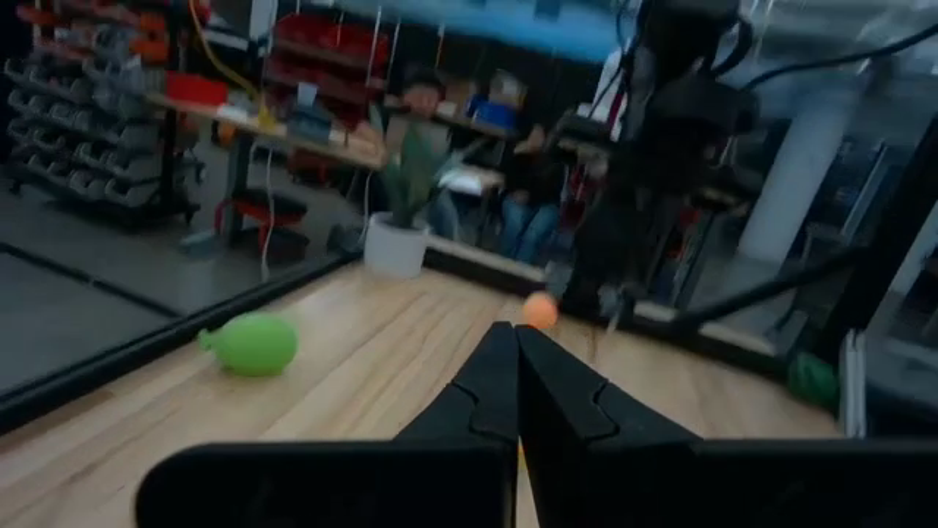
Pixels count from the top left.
**Question:** To approach the peach-coloured ball located at (538, 310) from the side facing the light green ball located at (252, 343), do I come in from the left or right, in the camera view?
**Answer:** left

**Question:** After mirroring the image left-to-right, would the peach-coloured ball located at (538, 310) sit to the left or right of the light green ball located at (252, 343)?
**Answer:** left

